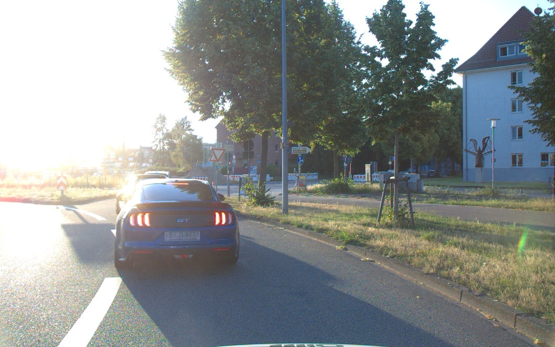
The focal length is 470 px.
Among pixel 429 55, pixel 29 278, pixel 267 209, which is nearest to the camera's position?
pixel 29 278

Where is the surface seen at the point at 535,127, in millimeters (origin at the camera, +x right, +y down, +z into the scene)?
(8861, -1434, 16307)

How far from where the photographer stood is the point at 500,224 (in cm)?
1178

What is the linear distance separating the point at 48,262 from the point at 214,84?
1265 cm

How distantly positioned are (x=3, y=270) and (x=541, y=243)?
960cm

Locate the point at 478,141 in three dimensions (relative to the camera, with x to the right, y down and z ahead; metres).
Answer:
(21.15, -3.01, 50.29)

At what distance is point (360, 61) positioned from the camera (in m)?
13.2

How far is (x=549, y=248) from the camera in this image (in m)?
8.64

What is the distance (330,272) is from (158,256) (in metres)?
2.54

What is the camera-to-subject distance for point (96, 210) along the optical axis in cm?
1858

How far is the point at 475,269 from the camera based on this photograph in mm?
6832

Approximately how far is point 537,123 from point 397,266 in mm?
12846

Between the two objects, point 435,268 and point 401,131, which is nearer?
point 435,268

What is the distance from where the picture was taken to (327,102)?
18.7 meters

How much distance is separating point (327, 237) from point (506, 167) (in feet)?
145

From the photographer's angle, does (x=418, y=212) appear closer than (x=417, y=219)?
No

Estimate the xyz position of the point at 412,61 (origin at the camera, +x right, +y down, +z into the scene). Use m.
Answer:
(3.18, -2.52, 11.35)

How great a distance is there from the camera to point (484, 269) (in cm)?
669

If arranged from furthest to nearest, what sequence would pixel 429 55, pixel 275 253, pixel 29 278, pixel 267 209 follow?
pixel 267 209, pixel 429 55, pixel 275 253, pixel 29 278

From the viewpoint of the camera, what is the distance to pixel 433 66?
40.3ft

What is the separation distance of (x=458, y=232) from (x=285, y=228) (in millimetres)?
4644

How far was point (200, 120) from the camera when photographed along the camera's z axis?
71.7 feet

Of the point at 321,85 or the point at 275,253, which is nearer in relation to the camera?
the point at 275,253
